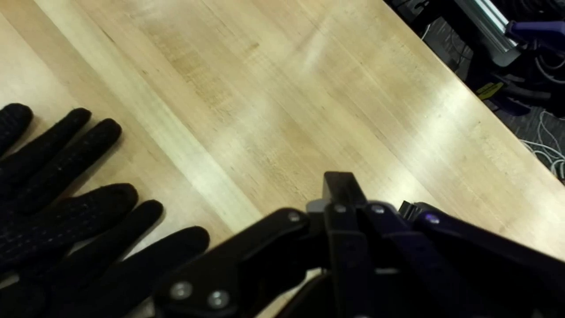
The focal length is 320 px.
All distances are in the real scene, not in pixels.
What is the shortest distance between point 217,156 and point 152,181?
0.176ft

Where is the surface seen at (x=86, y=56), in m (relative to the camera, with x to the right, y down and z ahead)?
(-0.162, -0.085, 0.268)

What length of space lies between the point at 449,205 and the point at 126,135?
289mm

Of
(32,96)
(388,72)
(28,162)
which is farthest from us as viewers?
(388,72)

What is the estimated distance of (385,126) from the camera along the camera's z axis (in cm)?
30.9

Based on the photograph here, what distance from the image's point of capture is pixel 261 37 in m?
0.309

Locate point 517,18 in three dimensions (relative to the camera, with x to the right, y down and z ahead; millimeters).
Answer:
(382, -228, 527)

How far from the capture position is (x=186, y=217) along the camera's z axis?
0.808 ft

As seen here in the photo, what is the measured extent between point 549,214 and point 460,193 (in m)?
0.103

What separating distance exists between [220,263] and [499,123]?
14.03 inches

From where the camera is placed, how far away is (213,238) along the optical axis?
24.6 cm

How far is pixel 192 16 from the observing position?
301mm

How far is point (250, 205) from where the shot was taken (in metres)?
0.260

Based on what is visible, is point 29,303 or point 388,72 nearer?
point 29,303

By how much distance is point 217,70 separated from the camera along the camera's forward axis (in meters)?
0.289

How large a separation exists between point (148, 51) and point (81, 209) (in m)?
0.144

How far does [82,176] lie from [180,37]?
0.144 metres

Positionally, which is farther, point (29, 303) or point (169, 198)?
point (169, 198)

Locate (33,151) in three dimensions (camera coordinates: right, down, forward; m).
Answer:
(-0.170, -0.005, 0.221)

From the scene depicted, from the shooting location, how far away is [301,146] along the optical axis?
28.5 cm

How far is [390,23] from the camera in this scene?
13.72 inches

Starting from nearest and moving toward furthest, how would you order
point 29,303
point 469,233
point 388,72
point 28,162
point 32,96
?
point 469,233 → point 29,303 → point 28,162 → point 32,96 → point 388,72

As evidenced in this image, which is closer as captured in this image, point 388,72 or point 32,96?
point 32,96
